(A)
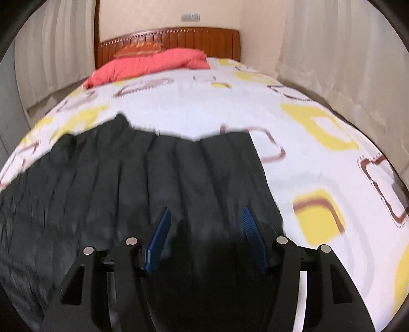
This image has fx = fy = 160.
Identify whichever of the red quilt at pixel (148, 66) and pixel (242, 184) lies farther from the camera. The red quilt at pixel (148, 66) is more distant.
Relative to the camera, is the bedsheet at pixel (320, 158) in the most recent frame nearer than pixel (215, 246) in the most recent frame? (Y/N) N
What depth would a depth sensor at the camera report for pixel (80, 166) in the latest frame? Approximately 20.7 cm.
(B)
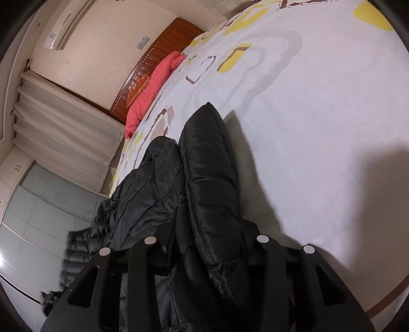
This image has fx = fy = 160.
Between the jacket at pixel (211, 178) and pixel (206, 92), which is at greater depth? Farther: pixel (206, 92)
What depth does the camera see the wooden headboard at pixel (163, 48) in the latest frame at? Looks like 121.5 cm.
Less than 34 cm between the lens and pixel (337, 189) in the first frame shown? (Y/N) Y
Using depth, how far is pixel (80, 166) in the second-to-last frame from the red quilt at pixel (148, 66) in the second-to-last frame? Around 91.6 cm, point to point.
